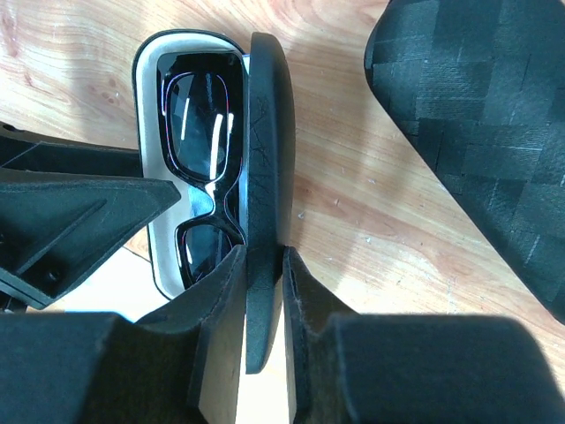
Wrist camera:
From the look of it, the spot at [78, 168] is 0.181 m from the camera.
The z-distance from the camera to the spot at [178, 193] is 0.180 m.
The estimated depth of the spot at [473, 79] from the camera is 0.113 m.
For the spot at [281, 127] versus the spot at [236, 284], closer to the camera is the spot at [236, 284].
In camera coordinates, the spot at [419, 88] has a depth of 0.123 m.
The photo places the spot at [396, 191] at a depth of 0.172 m.
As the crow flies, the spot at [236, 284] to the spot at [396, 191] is 0.105 m.
